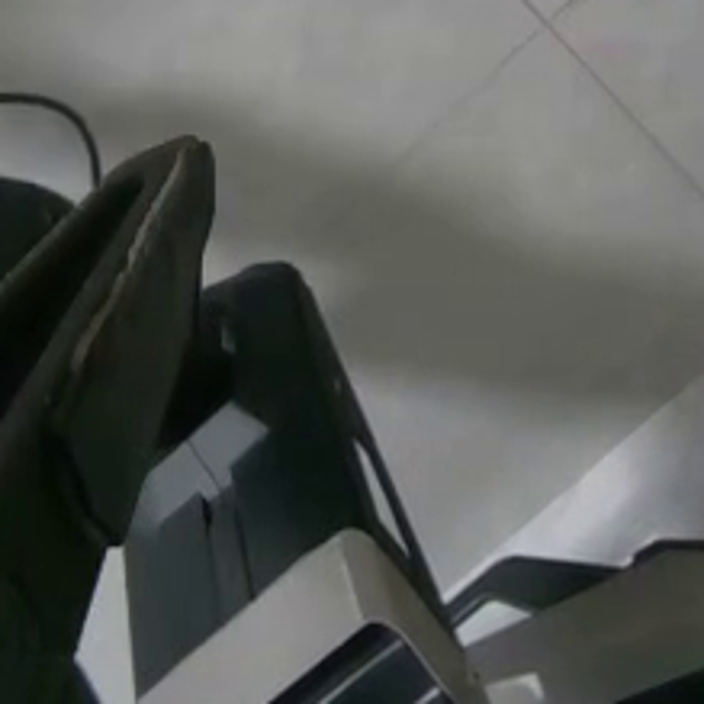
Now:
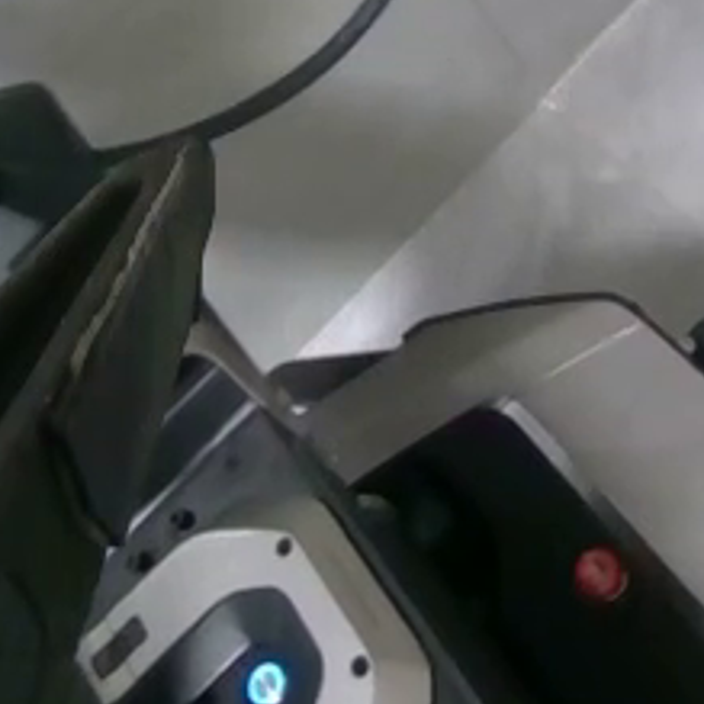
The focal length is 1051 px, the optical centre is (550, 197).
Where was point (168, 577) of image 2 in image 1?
out of view
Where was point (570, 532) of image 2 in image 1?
out of view
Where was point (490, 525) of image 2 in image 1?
out of view
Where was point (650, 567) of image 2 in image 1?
out of view
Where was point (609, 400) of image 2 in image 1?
out of view
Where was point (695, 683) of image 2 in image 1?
out of view
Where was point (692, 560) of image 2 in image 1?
out of view
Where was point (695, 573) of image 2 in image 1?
out of view
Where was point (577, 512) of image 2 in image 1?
out of view
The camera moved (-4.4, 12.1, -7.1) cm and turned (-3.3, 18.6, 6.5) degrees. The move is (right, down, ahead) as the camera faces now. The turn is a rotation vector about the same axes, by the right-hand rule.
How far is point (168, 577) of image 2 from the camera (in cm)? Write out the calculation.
Same point in image 1: out of view, so can't triangulate
Depth ≈ 56.0 cm
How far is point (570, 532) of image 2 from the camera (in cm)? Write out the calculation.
Same point in image 1: out of view, so can't triangulate
Depth ≈ 77.6 cm
